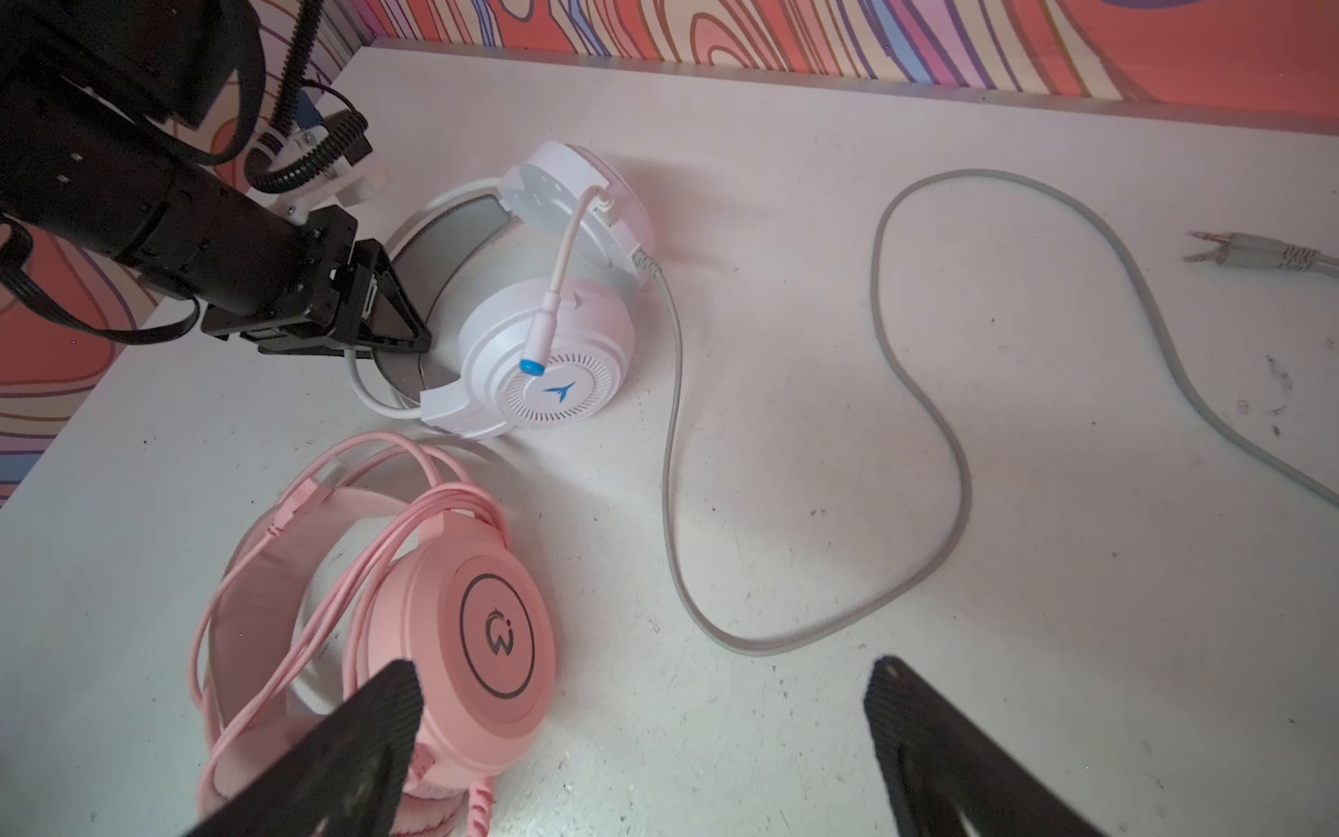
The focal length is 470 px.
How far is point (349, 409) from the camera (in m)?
0.357
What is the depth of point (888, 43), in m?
0.359
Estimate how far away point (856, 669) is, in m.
0.226
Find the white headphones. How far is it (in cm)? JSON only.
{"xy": [527, 361], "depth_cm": 17.2}
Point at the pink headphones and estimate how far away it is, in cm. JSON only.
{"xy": [448, 612], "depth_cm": 19.6}
